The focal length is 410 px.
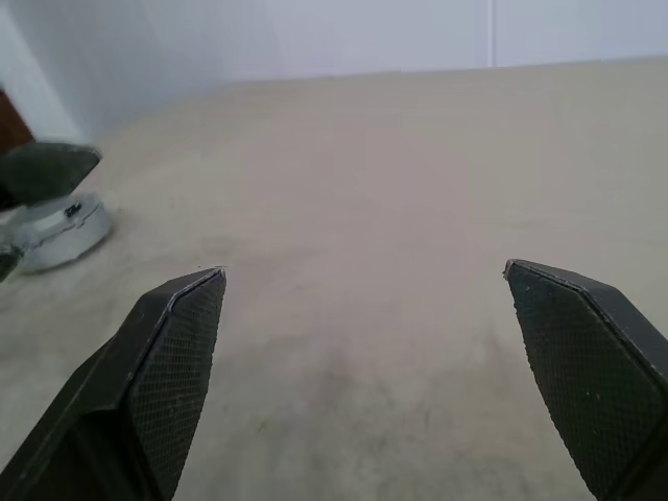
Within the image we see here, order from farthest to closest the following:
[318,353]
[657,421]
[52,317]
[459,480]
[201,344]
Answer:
[52,317] > [318,353] > [459,480] > [201,344] > [657,421]

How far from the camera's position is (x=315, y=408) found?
18.4 cm

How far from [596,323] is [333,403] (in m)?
0.135

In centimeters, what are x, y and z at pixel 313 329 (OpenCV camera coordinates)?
(-0.8, 4.3, 22.4)

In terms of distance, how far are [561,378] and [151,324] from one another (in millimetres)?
78

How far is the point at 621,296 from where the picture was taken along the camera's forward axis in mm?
74

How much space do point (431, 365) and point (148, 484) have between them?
14.7 cm

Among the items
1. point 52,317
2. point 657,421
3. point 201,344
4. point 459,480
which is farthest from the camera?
point 52,317

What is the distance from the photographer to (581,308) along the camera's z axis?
0.073m

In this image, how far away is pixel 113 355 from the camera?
0.064m

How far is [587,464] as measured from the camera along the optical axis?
0.073 m

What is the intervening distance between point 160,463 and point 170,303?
2.7 centimetres

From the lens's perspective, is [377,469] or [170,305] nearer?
[170,305]

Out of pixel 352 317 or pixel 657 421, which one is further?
pixel 352 317

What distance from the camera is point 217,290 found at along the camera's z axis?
3.93 inches

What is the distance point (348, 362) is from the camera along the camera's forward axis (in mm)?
201

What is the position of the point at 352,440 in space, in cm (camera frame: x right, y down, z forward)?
(1.0, 7.9, 16.8)

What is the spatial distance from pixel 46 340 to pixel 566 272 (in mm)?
302

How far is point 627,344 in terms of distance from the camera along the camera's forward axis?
6.3 cm

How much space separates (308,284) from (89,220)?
0.228 metres

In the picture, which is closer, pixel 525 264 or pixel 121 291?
pixel 525 264

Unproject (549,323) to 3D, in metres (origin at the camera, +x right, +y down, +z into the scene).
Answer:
(0.046, 0.015, 0.084)

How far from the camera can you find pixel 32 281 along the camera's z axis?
34.3 cm
